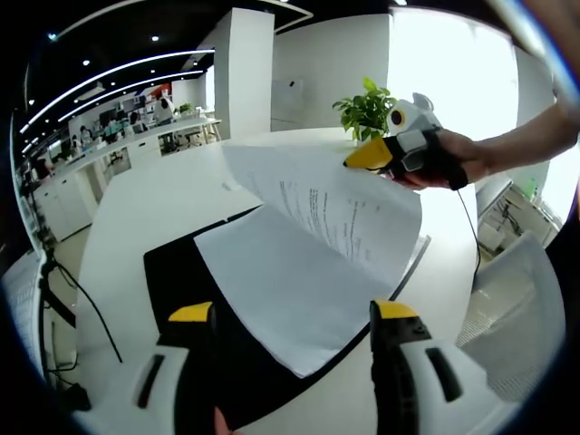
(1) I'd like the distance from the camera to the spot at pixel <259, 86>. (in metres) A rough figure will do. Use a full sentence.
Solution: In camera coordinates, the spot at pixel <259, 86> has a depth of 2.40 m.
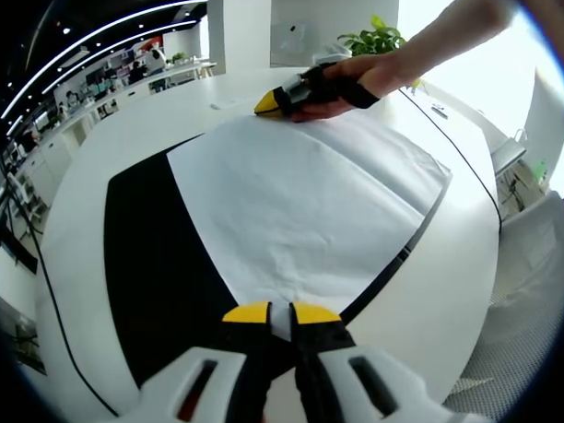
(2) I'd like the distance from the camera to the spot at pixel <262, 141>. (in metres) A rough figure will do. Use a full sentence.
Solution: In camera coordinates, the spot at pixel <262, 141> has a depth of 0.25 m.
